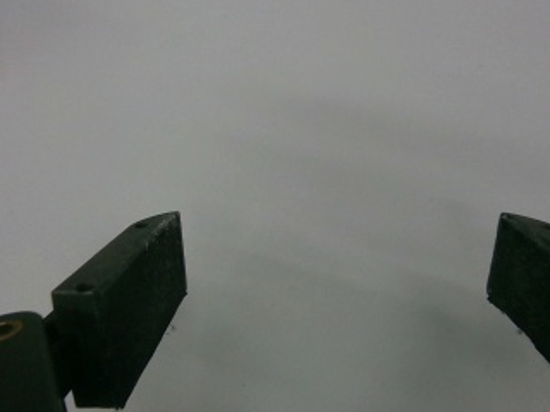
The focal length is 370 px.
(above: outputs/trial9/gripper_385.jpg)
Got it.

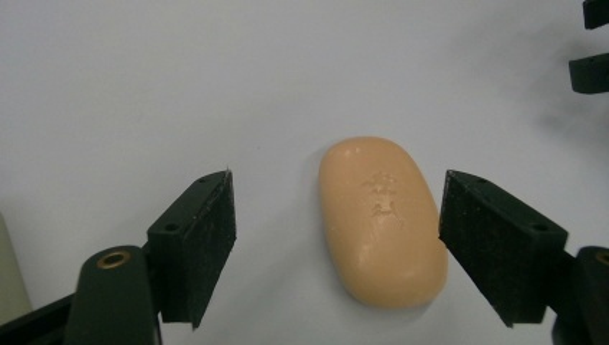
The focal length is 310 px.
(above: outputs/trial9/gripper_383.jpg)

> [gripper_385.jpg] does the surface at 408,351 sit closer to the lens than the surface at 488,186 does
Yes
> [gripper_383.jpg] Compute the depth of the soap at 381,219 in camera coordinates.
~0.144 m
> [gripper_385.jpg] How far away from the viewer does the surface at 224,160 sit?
~0.140 m
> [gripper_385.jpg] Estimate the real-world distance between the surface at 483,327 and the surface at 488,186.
~0.052 m
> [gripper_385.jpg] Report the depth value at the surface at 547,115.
~0.146 m
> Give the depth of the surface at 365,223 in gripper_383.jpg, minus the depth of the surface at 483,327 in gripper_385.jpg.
0.037 m
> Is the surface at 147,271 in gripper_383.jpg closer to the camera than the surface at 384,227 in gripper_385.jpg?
Yes
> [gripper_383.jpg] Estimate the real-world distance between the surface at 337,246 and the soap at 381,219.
~0.024 m
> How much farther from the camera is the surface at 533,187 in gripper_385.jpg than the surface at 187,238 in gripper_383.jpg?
0.061 m
